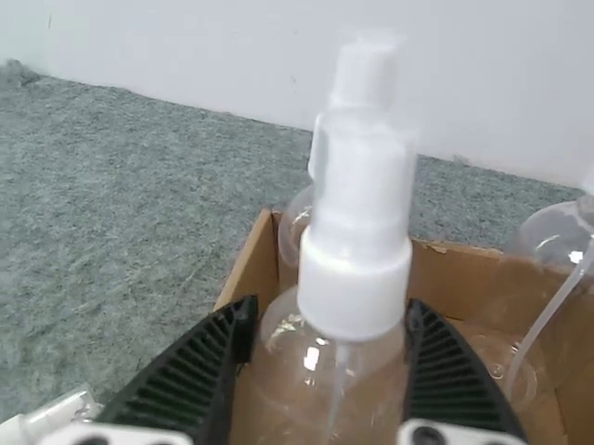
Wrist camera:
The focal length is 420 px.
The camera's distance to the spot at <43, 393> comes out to 197 mm.
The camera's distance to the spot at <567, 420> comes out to 186 mm.
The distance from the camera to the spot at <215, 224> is 287 mm.
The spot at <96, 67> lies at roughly 395 mm from the camera.
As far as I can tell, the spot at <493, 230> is 304 mm from the camera.
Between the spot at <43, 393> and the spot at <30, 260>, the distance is 91 mm.
